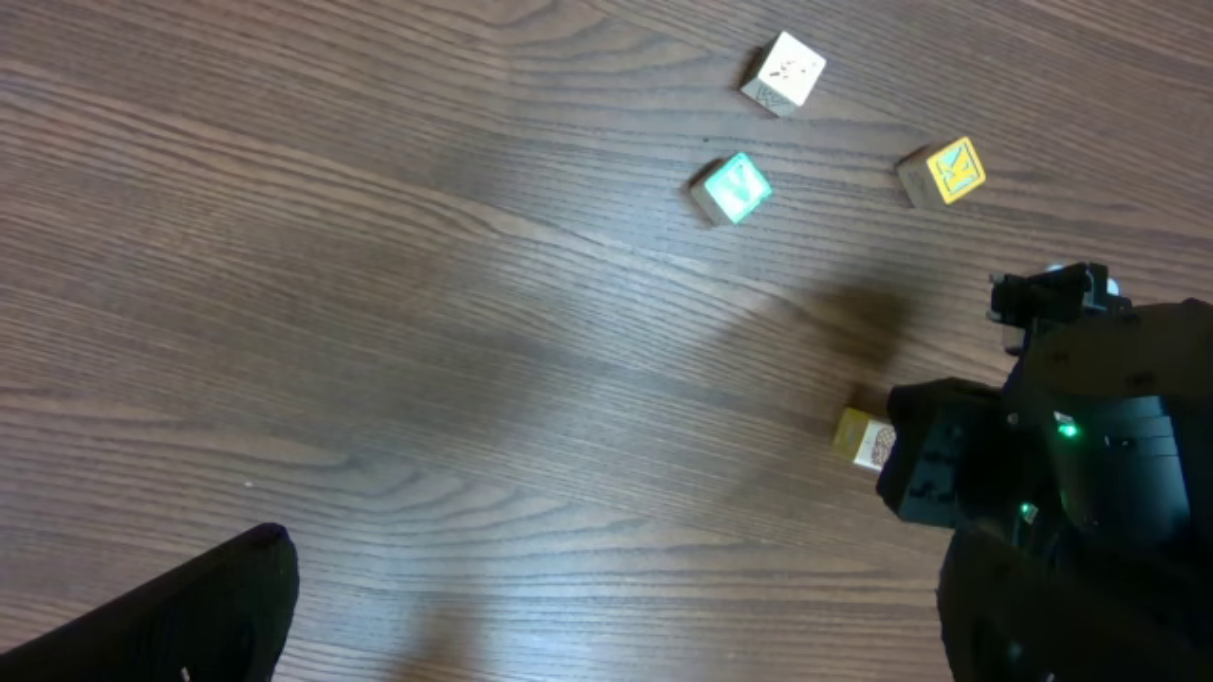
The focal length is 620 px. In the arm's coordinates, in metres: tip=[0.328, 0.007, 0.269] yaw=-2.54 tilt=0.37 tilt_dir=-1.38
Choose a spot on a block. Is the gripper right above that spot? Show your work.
Block: pixel (781, 82)
Going straight down, the gripper lands at: (535, 344)
Offset right in the picture ≈ 0.133 m
Offset up in the picture ≈ 0.149 m
Picture right, in the arm's axes = (cos(yaw), sin(yaw)) = (cos(-2.54), sin(-2.54)) = (-0.824, -0.566)
Picture up, in the arm's axes = (-sin(yaw), cos(yaw)) = (0.566, -0.824)
Move = offset right × picture right + offset up × picture up = 0.133 × (-0.824, -0.566) + 0.149 × (0.566, -0.824) = (-0.025, -0.198) m
New position = tip + move = (0.328, 0.007) + (-0.025, -0.198) = (0.303, -0.191) m
Distance to move = √((-0.025)² + (-0.198)²) = 0.200 m
Lined up (within 0.02 m)? 0.200 ≥ 0.02, so no
